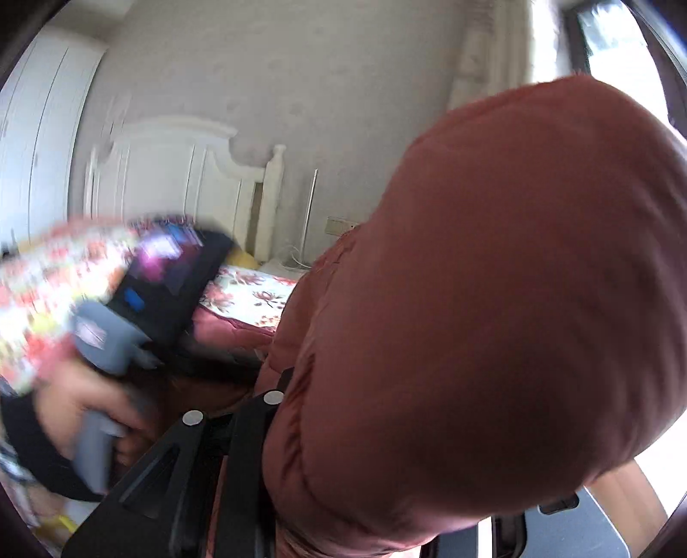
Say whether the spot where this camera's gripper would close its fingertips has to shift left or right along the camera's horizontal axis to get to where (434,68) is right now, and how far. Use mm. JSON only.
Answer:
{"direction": "right", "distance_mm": 460}

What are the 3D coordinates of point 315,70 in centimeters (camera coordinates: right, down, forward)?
(-14.6, -106.5, 100.6)

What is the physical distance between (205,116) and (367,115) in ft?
2.84

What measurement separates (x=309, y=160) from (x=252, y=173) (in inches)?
10.99

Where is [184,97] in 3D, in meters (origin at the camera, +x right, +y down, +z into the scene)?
(-0.915, -1.059, 1.021)

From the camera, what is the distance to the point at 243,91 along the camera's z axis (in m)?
1.03

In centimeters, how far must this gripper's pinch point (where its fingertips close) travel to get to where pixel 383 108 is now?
129.6

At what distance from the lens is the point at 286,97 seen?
1054mm

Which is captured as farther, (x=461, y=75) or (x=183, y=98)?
(x=183, y=98)

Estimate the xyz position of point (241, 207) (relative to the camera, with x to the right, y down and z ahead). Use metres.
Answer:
(-0.507, -0.371, 1.194)

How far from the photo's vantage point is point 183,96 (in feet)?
3.34

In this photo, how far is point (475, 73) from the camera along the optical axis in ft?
2.55

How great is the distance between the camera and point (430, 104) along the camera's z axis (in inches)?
41.13

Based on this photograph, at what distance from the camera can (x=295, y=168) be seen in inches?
45.84

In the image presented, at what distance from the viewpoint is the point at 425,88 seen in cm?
101.7

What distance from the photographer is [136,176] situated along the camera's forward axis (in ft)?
3.62

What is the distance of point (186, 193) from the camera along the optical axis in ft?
3.80

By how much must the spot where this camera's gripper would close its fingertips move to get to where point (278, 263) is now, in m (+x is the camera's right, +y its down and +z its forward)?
(-0.325, -0.132, 1.135)

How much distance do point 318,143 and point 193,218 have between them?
744mm

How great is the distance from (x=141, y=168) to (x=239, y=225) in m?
0.77

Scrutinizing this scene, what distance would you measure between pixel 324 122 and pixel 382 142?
29.3 cm

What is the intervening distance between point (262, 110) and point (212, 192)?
1.604ft

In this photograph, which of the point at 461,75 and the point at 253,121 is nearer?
the point at 461,75
